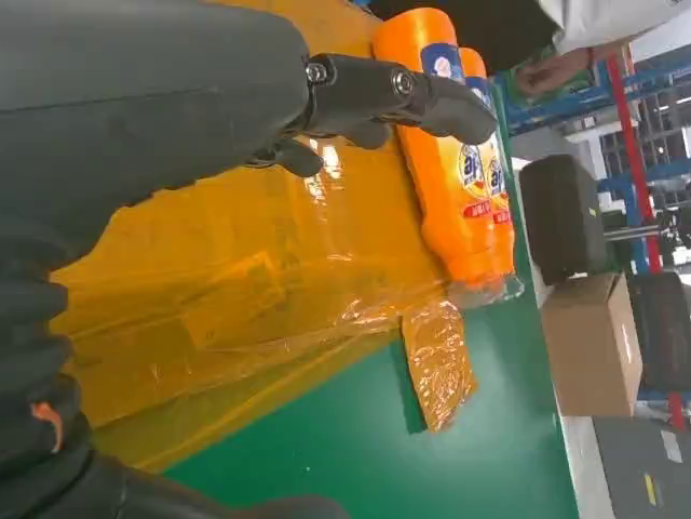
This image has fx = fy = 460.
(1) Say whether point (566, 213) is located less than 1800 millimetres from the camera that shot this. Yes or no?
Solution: yes
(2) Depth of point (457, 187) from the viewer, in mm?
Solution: 458 millimetres or so.
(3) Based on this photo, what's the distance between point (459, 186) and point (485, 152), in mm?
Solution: It comes to 70 millimetres.
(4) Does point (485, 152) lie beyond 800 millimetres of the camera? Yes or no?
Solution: no
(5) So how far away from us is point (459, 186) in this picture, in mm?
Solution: Depth: 458 millimetres.
